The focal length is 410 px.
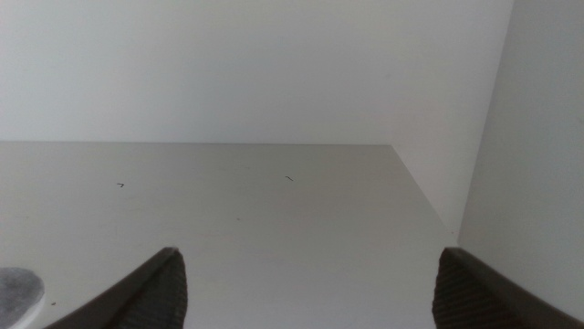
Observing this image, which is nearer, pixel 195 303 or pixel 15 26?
pixel 195 303

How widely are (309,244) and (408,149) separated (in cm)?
31.7

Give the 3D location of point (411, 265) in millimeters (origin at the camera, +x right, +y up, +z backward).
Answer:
(121, -96, -401)

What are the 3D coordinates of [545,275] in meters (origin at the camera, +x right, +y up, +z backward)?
(0.327, -0.137, -0.522)

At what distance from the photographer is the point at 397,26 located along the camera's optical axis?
0.586m

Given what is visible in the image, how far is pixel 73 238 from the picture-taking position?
1.406ft

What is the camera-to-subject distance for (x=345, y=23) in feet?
1.904

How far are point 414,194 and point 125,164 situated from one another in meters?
0.403

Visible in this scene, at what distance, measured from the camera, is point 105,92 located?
0.615 meters

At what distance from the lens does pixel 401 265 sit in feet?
1.316

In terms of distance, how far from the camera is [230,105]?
630 mm

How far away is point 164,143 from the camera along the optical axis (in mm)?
657

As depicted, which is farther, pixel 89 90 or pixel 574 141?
pixel 89 90

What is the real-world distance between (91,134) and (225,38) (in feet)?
0.857

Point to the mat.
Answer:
[18, 294]

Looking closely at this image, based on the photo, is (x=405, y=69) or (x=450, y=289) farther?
(x=405, y=69)

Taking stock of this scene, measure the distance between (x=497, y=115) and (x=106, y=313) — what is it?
0.650 meters

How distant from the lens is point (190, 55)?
1.948 ft
